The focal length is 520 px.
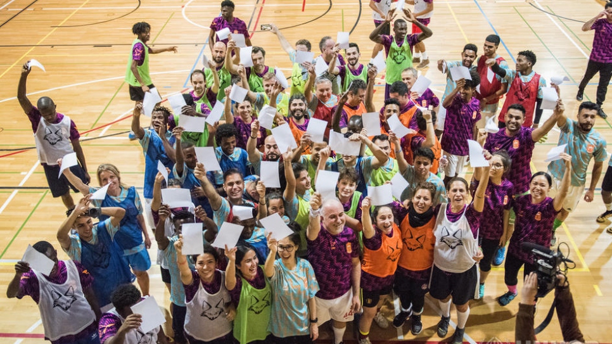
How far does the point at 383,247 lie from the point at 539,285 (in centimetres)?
142

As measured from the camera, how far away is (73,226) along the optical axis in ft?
15.3

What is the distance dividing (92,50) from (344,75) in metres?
8.05

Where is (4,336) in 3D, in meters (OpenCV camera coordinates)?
(-3.25, 1.78, 5.58)

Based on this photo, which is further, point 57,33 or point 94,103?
point 57,33

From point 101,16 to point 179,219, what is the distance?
12452 mm

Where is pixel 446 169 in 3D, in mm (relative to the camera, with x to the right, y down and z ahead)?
(1936, -35, 7125)

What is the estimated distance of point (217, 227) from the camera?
16.5 ft

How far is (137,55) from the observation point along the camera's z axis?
8.95m

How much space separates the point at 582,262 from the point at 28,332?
21.5ft

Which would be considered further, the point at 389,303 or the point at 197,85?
the point at 197,85

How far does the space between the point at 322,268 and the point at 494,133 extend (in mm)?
2987

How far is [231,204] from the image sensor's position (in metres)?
5.18

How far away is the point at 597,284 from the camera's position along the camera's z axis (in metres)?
6.08

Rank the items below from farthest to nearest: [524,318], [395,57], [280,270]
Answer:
[395,57] → [280,270] → [524,318]

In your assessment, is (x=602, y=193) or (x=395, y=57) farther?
(x=395, y=57)

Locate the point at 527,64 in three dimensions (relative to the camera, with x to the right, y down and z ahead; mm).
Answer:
(3195, -1545, 7453)

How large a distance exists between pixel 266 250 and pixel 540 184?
2.77 metres

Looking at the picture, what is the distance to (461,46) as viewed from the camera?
40.6ft

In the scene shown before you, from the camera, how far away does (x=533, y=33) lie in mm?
12867

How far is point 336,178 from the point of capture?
15.5 feet

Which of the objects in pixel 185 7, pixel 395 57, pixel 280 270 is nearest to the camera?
pixel 280 270

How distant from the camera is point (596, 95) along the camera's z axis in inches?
386
